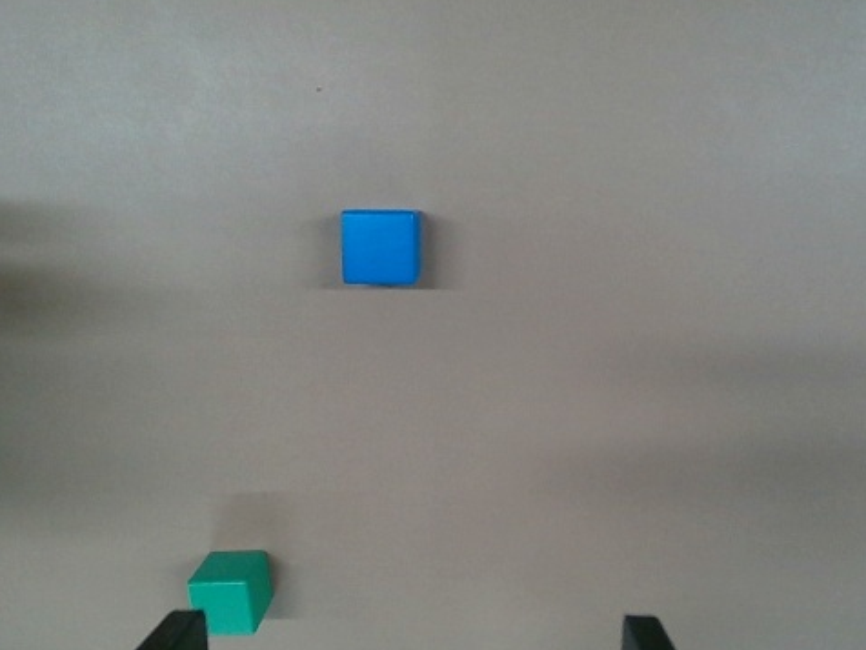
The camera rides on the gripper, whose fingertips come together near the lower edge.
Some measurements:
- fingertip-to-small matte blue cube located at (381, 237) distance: 14.0 inches
